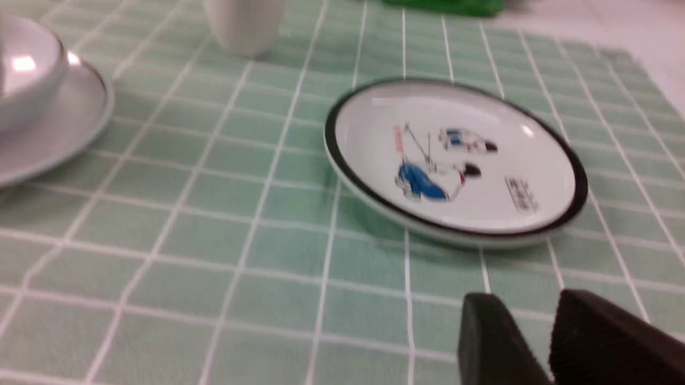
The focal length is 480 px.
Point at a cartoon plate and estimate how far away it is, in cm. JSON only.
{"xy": [455, 155], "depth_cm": 37.3}
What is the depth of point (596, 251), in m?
0.33
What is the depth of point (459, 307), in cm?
27.3
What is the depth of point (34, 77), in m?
0.28
